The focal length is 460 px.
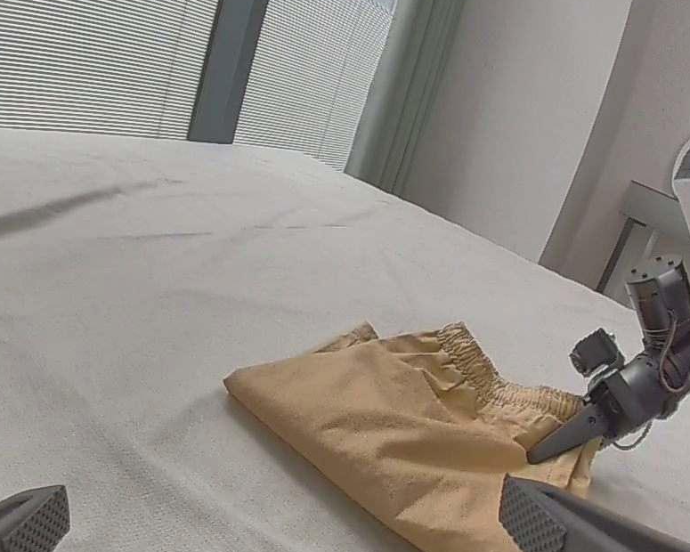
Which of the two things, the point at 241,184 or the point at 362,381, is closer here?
the point at 362,381

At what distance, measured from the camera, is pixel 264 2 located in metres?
1.33

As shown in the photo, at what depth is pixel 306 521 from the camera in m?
0.28

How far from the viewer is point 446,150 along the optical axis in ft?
7.22

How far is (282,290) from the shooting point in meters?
0.57

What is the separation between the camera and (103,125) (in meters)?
1.19

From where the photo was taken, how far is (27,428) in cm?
24.6

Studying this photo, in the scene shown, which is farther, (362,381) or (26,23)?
(26,23)

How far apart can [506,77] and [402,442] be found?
2098mm

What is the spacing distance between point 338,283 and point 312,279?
4.0cm

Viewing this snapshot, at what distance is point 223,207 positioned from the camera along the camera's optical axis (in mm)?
788

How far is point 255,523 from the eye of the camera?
0.26m

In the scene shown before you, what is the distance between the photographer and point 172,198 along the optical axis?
74.4 centimetres

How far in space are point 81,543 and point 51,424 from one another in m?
0.09

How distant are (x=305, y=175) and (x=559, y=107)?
4.264 ft

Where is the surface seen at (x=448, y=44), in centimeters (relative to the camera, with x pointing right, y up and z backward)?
(51.5, 109.3, -205.1)

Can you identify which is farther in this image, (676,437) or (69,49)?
(69,49)

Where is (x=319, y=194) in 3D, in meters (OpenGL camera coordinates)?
(-0.063, 0.204, -1.145)

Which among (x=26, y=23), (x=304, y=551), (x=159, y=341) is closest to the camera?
(x=304, y=551)

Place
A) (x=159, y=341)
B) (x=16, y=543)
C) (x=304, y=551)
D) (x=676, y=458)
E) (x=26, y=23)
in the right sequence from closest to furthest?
1. (x=16, y=543)
2. (x=304, y=551)
3. (x=159, y=341)
4. (x=676, y=458)
5. (x=26, y=23)

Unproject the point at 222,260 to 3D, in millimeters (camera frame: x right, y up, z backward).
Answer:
(-159, 20, -583)

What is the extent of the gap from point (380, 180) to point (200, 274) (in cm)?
168.1

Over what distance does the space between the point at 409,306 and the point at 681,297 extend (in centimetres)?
35.5
